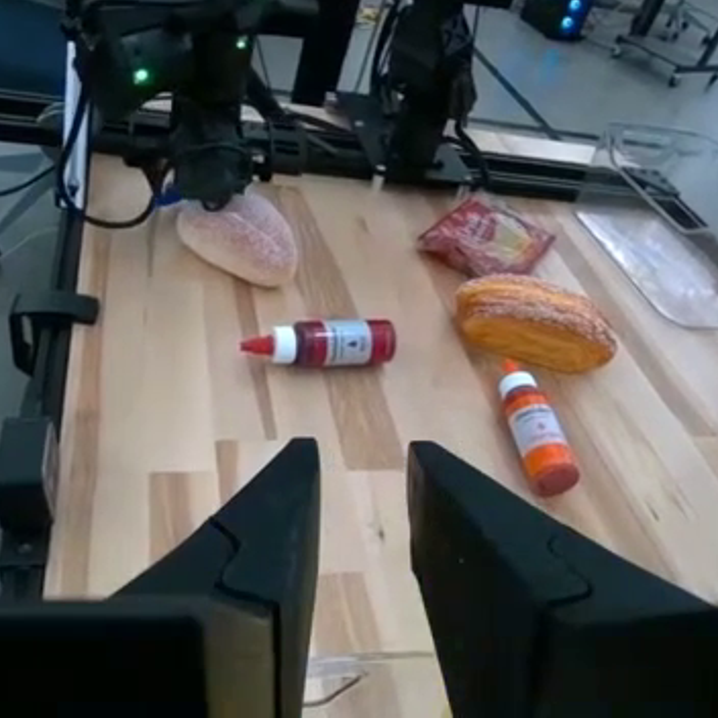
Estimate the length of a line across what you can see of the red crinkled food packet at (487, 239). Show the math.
True size ≈ 10.3 cm
Edge pixels: (446, 217), (534, 265)
Size in pixels = sqrt((534 - 446)^2 + (265 - 217)^2) = 100 px
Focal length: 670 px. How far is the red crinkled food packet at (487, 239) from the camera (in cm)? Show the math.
Distance from the camera = focal length * true size / size in pixels = 670 * 10.3 / 100 = 69.0 cm
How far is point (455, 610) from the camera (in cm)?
8.2
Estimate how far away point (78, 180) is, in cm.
60.6
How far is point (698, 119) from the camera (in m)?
4.004
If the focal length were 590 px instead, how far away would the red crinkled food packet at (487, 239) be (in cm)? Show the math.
Distance from the camera = focal length * true size / size in pixels = 590 * 10.3 / 100 = 60.8 cm
